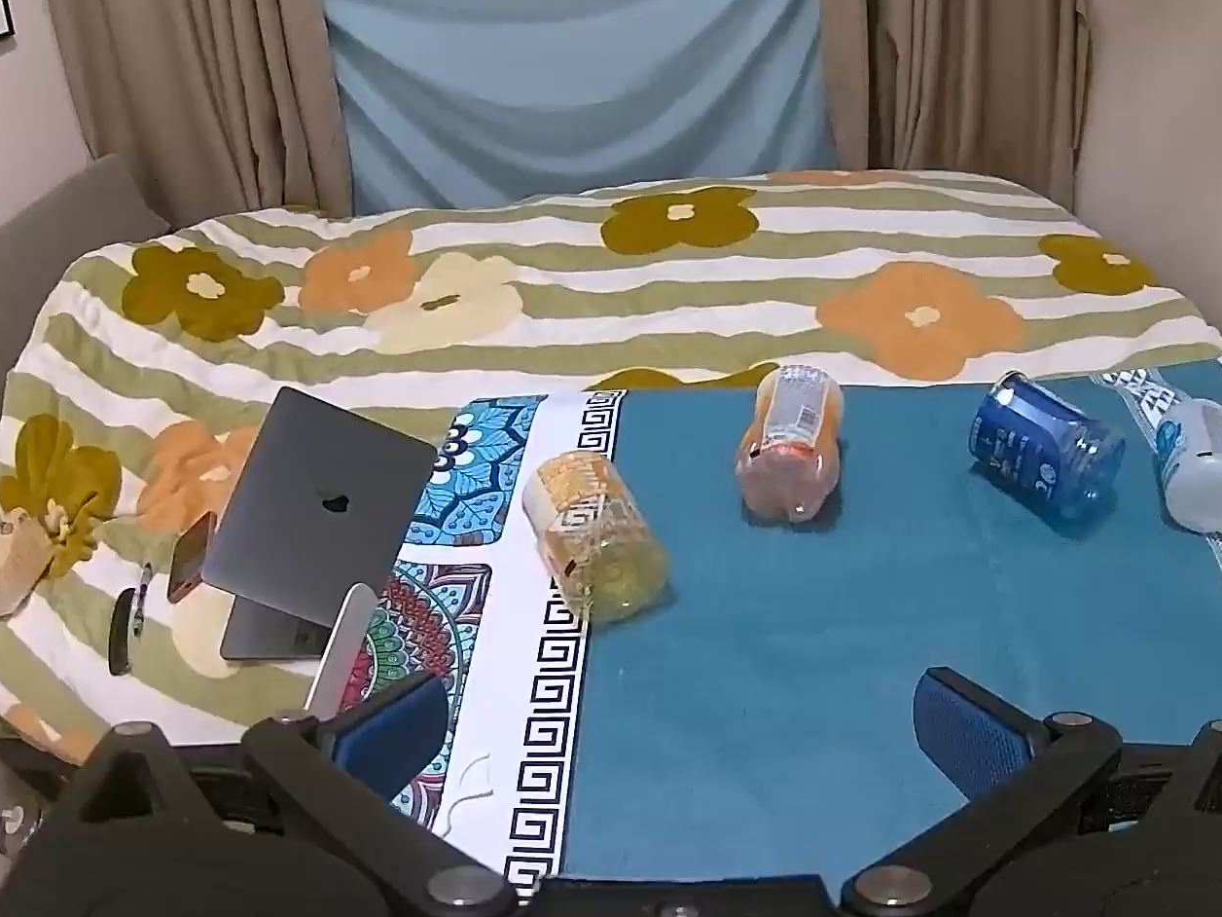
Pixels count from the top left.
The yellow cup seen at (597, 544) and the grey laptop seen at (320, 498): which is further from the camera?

grey laptop

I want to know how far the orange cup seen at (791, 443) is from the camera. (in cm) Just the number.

37.1

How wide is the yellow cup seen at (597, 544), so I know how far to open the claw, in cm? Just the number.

5.8

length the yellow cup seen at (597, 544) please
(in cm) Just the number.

9.6

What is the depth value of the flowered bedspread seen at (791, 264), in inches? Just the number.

38.9

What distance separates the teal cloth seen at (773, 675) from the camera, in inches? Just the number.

13.6

